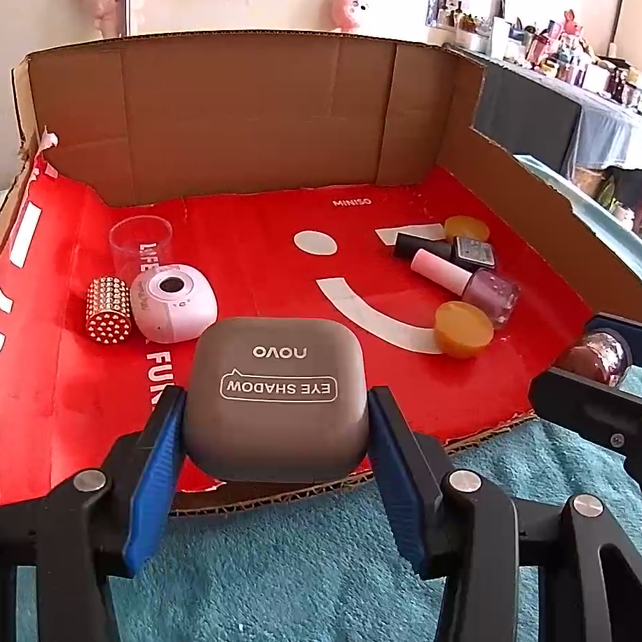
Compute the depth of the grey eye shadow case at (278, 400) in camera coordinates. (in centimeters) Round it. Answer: ~11 cm
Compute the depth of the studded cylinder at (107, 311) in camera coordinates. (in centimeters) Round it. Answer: ~21 cm
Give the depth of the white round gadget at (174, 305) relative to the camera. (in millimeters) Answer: ~221 mm
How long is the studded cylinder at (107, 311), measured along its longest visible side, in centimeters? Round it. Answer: ~4 cm
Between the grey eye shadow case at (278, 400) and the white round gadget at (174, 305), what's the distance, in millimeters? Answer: ~128 mm
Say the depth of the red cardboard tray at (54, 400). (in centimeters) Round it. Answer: ~18 cm
